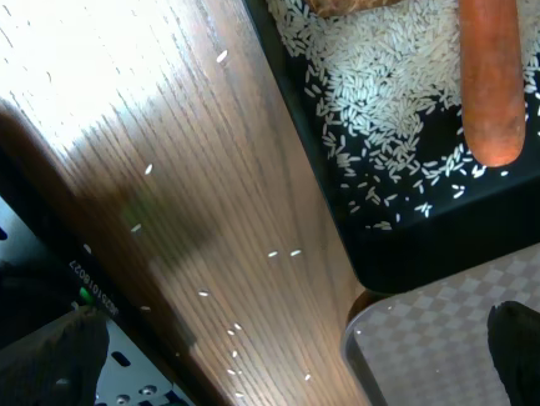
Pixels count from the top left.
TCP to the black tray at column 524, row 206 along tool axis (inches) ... 5.6
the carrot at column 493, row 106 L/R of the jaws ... right
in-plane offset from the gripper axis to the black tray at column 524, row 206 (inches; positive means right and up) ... (5.4, -1.9)
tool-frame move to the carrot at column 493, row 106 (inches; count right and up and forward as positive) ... (3.6, 0.8, 4.5)
